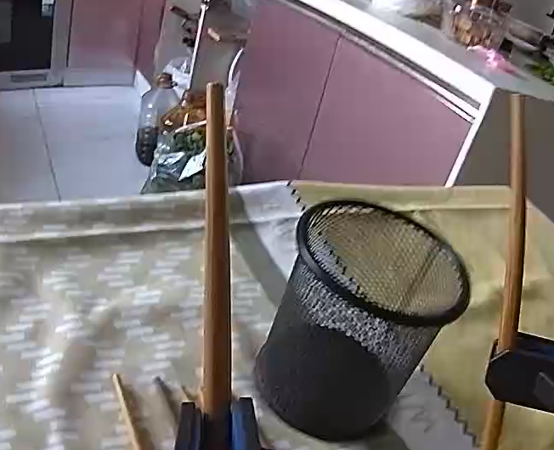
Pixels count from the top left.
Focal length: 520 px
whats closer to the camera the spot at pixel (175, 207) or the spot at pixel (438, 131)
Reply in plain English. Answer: Looks like the spot at pixel (175, 207).
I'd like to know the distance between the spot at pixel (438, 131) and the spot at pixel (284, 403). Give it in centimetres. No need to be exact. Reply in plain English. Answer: 73 centimetres or so.
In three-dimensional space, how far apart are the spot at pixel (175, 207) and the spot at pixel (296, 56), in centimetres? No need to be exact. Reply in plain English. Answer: About 97 centimetres.
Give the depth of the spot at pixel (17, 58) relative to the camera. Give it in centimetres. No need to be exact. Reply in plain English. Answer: Around 210 centimetres.
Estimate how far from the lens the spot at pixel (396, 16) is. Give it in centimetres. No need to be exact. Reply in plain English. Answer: The spot at pixel (396, 16) sits about 109 centimetres away.
